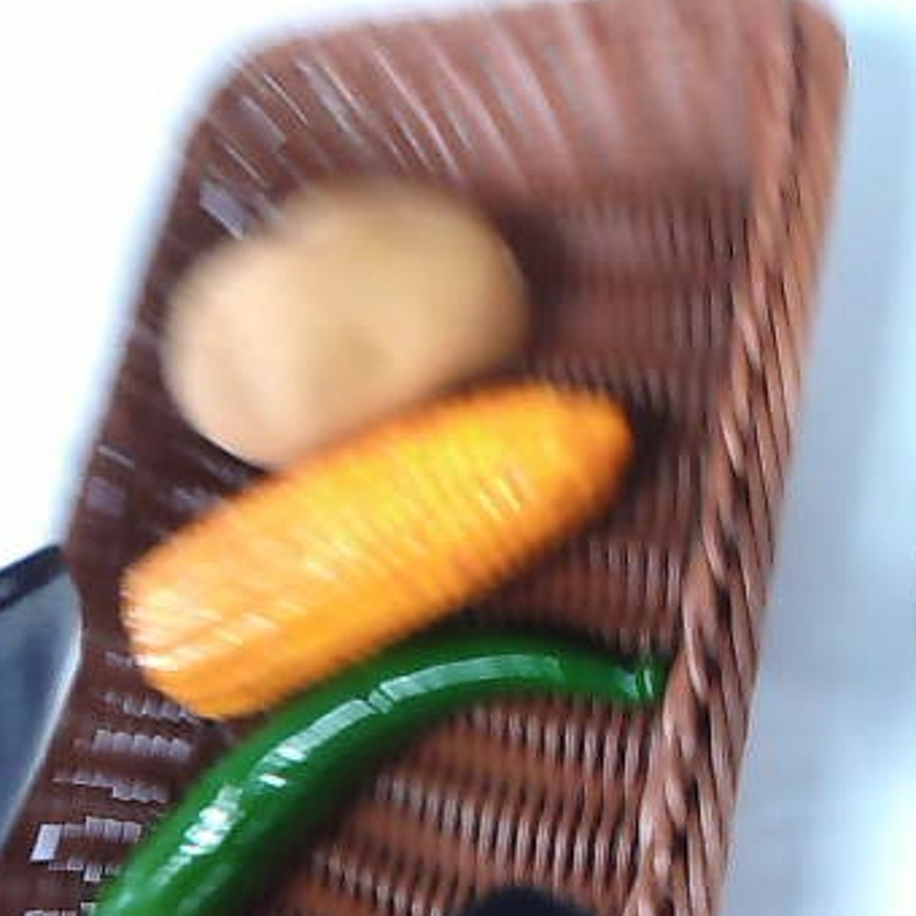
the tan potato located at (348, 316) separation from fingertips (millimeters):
161
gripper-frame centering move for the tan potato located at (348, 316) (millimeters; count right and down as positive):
(-36, 25)
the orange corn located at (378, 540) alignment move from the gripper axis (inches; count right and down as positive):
(-1.1, 2.8)
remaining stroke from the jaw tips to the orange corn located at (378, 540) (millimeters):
131
